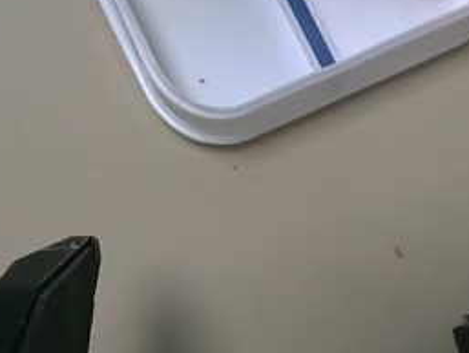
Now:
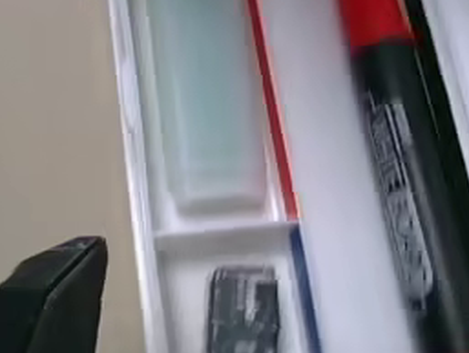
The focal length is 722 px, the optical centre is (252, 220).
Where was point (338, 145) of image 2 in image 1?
out of view
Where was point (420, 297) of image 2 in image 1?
out of view
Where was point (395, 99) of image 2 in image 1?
out of view
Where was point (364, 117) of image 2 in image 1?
out of view
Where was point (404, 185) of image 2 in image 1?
out of view
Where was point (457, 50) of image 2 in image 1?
out of view
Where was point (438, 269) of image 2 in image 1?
out of view
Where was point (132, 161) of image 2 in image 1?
out of view
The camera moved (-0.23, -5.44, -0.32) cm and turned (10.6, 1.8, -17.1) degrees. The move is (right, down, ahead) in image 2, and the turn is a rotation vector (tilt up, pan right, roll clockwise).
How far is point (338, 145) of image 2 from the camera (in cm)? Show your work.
In image 1: out of view, so can't triangulate
Estimated depth ~ 19.5 cm
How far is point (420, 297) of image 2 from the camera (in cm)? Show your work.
In image 1: out of view, so can't triangulate
Estimated depth ~ 17.6 cm
